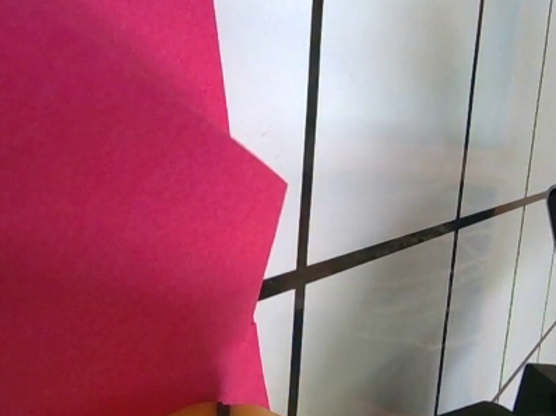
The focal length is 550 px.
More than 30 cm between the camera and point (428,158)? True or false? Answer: false
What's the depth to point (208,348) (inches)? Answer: 3.4 in
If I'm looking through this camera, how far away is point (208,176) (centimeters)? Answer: 8.0 cm
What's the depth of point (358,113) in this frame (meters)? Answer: 0.128 m
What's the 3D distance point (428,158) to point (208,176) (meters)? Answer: 0.102 m
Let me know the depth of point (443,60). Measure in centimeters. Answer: 16.7 cm
